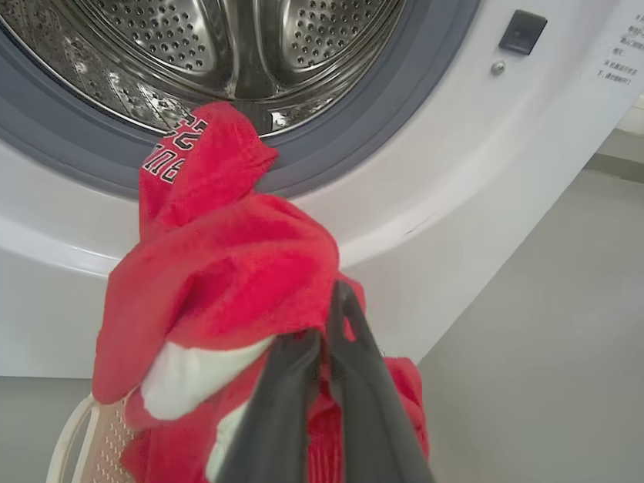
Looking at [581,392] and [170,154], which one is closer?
[170,154]

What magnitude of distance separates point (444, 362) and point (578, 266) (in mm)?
547

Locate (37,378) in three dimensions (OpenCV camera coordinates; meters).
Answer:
(-0.372, 0.179, 0.473)

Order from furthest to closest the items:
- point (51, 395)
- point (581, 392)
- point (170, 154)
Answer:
point (581, 392) → point (51, 395) → point (170, 154)

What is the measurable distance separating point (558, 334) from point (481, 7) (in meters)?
0.727

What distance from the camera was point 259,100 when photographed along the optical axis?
0.632 m

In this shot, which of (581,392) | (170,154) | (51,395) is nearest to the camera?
(170,154)

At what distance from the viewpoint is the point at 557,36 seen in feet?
0.790

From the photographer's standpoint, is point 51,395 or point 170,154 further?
point 51,395

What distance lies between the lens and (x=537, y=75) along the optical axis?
0.844 feet

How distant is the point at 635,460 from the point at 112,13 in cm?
106.6

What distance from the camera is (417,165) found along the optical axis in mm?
305

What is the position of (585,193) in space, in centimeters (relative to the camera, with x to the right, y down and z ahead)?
(86.9, -15.7, 122.9)

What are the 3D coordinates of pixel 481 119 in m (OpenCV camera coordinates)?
(0.118, -0.090, 0.281)

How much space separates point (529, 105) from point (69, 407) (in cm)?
59.1

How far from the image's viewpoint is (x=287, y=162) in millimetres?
299

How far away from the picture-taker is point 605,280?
0.915m

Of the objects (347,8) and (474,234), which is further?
(347,8)

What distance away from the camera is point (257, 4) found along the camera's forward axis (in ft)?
1.769

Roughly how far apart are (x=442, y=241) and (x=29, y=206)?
13.59 inches

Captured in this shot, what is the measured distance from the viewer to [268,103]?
0.623 metres

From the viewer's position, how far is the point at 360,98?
28.7 centimetres

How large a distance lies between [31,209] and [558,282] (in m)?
0.980
